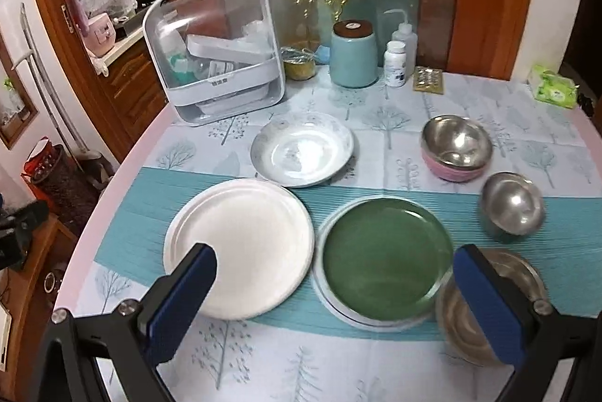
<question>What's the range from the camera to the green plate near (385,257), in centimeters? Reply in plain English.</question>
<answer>From the viewpoint of this photo, the green plate near (385,257) is 36.7 cm away.</answer>
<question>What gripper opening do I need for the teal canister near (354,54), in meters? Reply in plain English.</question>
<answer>To fit around the teal canister near (354,54), the fingers should spread 0.103 m.</answer>
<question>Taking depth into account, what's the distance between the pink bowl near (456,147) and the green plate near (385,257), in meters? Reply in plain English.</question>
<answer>As the crow flies, the pink bowl near (456,147) to the green plate near (385,257) is 0.224 m.</answer>
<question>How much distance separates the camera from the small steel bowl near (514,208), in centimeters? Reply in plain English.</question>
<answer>The range from the camera to the small steel bowl near (514,208) is 36.7 cm.</answer>
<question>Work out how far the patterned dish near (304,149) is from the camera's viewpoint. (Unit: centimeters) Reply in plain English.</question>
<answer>The patterned dish near (304,149) is at a depth of 51.6 cm.</answer>
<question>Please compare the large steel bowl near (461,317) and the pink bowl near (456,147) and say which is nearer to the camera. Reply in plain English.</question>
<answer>Looking at the large steel bowl near (461,317) and the pink bowl near (456,147), what sits nearer the lens is the large steel bowl.</answer>
